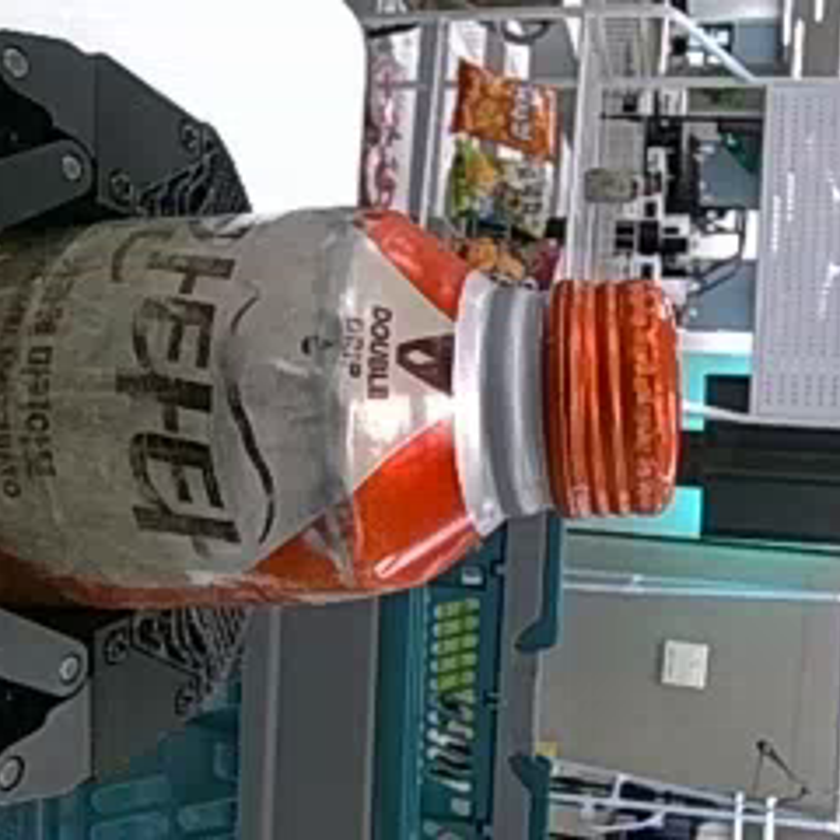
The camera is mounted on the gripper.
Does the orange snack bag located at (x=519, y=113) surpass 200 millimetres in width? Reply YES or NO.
NO
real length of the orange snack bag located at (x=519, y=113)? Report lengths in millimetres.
206
